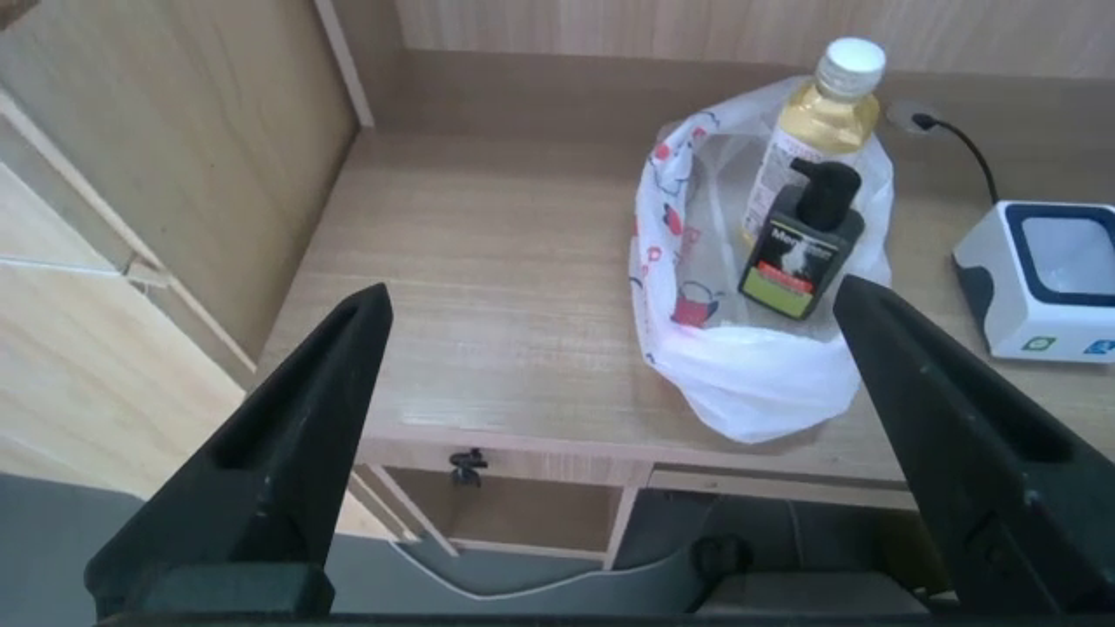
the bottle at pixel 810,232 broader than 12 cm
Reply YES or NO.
NO

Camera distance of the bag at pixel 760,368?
approximately 35.9 cm

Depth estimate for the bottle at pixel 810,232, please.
approximately 39.7 cm

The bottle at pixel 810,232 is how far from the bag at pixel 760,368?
approximately 11.0 cm

